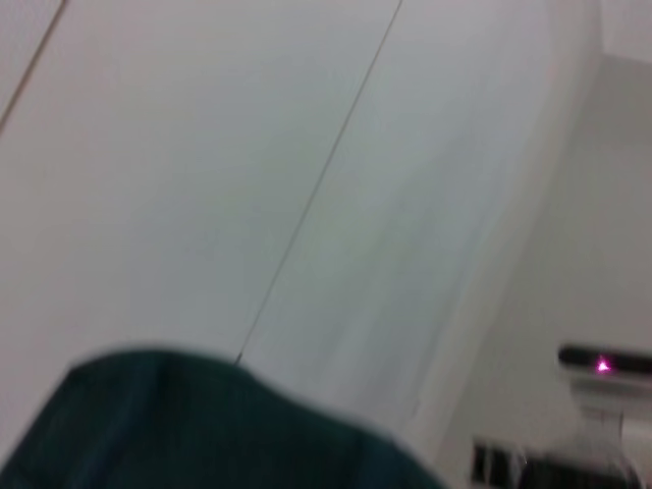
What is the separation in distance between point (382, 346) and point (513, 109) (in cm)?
53.0

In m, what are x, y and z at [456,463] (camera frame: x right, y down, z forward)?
(0.353, 0.556, 1.611)

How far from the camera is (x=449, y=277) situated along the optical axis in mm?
1224

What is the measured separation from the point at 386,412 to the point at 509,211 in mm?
553

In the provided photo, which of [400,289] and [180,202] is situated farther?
[400,289]

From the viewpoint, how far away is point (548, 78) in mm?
1319

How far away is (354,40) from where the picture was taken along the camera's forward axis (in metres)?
0.700

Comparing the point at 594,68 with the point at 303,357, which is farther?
the point at 594,68

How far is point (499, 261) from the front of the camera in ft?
4.868

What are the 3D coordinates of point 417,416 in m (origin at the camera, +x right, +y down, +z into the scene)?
(0.211, 0.366, 1.350)

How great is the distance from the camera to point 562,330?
1.595 meters

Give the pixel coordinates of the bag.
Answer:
(205, 429)

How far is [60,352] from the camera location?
0.513 meters

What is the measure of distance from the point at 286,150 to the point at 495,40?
534 mm

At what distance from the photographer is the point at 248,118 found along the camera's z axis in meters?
0.599

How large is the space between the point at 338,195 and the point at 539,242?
104.0 centimetres

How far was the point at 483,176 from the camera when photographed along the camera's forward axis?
3.902ft

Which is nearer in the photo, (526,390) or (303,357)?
(303,357)
